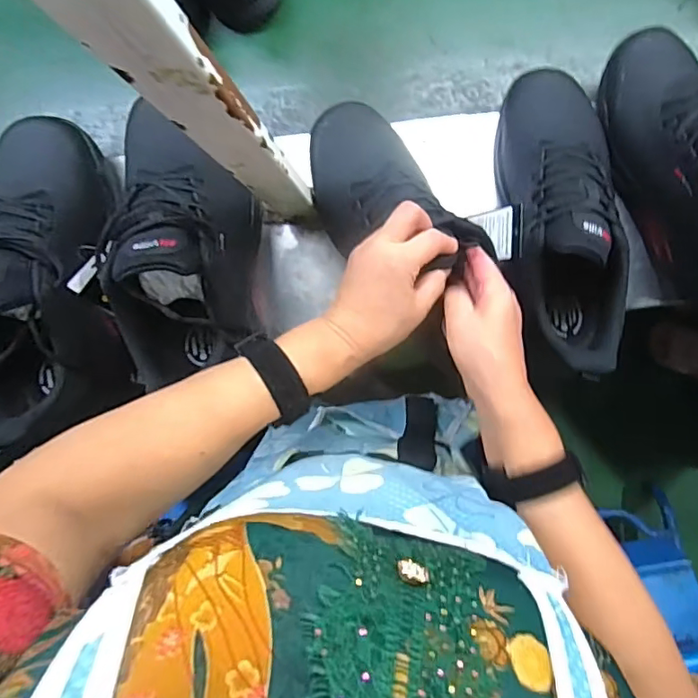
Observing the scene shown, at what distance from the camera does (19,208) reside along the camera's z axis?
50.4 cm

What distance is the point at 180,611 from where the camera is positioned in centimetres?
19.5

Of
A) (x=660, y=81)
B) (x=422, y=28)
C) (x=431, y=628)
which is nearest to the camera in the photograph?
(x=431, y=628)

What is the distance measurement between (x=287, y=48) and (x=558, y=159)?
35.5 centimetres

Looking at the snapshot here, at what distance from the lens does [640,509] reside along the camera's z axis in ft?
3.749

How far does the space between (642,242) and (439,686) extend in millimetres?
493

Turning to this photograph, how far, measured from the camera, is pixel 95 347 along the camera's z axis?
22.11 inches

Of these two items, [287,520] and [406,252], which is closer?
[287,520]

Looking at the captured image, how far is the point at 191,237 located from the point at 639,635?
0.419 m

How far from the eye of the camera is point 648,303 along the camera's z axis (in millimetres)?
529

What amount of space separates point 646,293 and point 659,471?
2.611ft

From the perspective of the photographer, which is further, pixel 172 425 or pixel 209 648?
pixel 172 425

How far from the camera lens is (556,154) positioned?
43.1 cm

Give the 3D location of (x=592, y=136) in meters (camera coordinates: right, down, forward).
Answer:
(0.239, -0.209, 0.459)

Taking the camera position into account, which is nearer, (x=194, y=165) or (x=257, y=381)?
(x=257, y=381)

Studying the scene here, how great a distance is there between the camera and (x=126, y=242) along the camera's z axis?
1.489 feet

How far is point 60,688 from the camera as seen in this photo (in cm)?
18.2

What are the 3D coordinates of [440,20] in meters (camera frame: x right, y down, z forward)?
(0.106, -0.386, 0.558)

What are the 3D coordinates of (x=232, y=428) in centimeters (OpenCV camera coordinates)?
(-6.8, 4.6, 34.6)

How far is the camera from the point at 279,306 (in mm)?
587

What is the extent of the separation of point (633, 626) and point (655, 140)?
406 millimetres

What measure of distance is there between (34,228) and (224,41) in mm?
296

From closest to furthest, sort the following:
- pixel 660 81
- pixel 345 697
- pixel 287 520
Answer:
pixel 345 697, pixel 287 520, pixel 660 81
